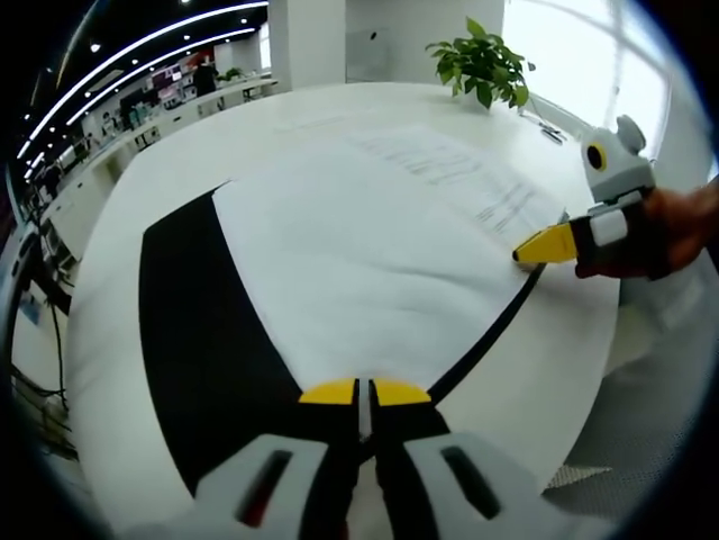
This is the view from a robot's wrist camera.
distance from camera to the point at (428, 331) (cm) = 13.7
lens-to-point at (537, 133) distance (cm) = 60.1
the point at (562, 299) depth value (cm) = 15.6
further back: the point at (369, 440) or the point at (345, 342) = point at (345, 342)
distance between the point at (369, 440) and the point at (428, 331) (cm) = 7.3
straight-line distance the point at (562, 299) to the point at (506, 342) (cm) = 8.7
